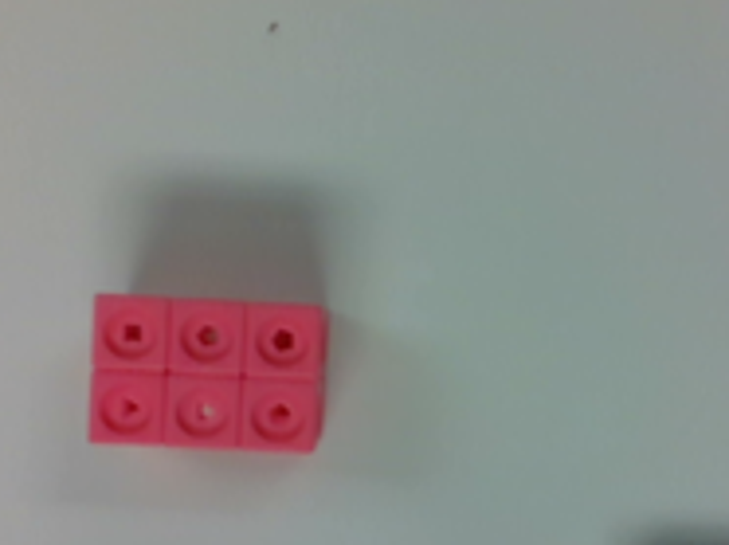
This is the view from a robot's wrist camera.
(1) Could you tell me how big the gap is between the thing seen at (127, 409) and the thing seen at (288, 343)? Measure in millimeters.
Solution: 21
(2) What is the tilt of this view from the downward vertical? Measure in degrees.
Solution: 3
